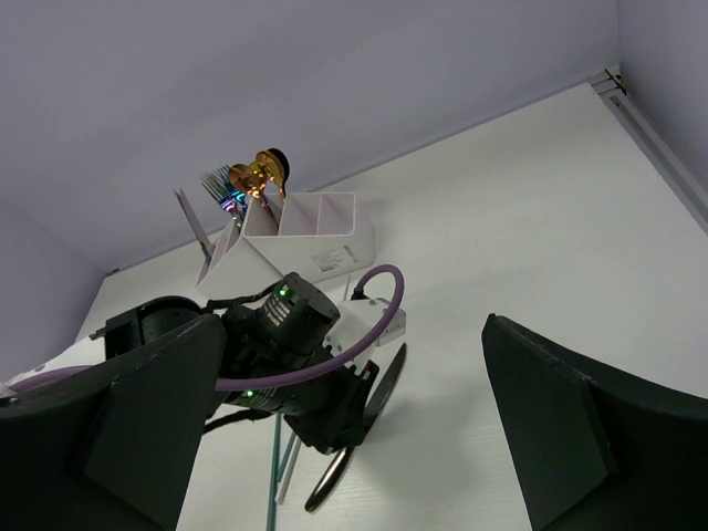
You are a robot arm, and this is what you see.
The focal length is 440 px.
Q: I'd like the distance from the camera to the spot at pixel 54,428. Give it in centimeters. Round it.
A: 7 cm.
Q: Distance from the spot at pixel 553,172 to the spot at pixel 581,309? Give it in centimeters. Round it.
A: 23 cm.
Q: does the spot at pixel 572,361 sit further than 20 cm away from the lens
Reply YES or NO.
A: NO.
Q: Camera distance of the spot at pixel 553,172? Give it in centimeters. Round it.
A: 60 cm.
